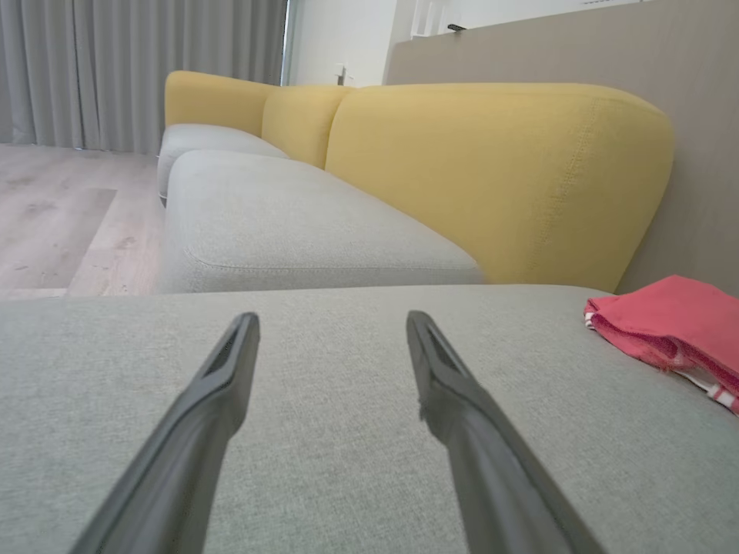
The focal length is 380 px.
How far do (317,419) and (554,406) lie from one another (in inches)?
6.48

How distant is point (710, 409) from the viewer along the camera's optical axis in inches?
12.22

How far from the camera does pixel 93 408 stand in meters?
0.176

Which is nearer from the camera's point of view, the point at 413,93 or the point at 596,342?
the point at 596,342

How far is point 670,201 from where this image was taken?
0.790m

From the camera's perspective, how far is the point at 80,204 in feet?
5.073

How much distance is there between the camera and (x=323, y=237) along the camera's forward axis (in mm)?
611

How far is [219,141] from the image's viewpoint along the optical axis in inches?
64.03

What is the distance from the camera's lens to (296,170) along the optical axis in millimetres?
1156

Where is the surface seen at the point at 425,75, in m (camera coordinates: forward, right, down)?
(1.491, 0.211, -0.773)

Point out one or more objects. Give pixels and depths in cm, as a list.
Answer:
- garment (700, 332): 34.3 cm
- yellow backrest (500, 169): 76.3 cm

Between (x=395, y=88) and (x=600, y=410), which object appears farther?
(x=395, y=88)

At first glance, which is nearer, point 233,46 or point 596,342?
point 596,342

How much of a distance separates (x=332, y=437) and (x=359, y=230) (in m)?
0.503

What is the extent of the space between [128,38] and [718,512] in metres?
3.648

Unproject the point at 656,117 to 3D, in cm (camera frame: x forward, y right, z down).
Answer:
(70.4, 50.3, -28.1)

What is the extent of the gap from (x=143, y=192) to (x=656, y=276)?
2138 mm

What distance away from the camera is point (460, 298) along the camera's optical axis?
0.428 metres
